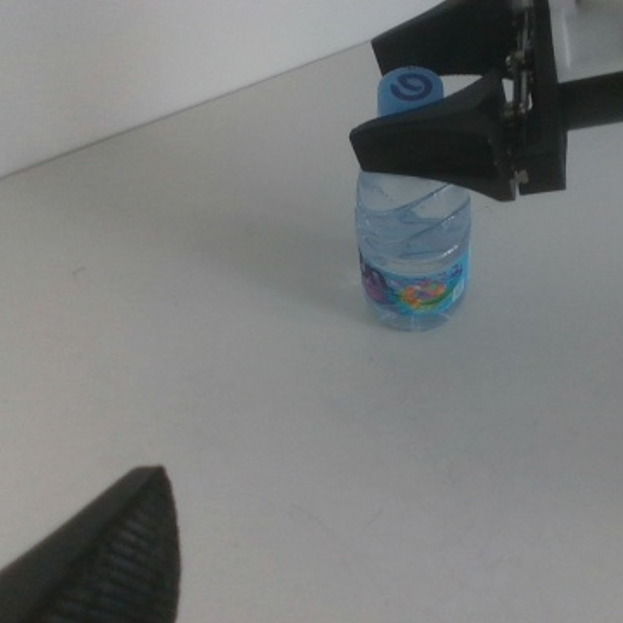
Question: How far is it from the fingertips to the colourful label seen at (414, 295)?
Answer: Straight-line range from the fingertips to the colourful label seen at (414, 295): 332 millimetres.

